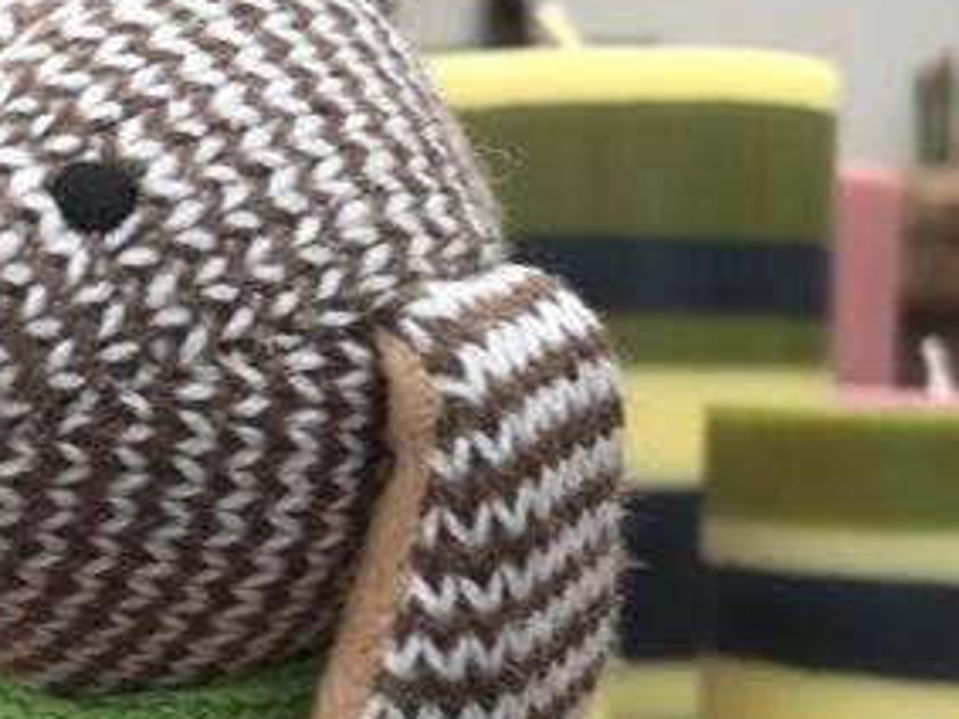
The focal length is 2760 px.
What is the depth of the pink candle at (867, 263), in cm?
68.4
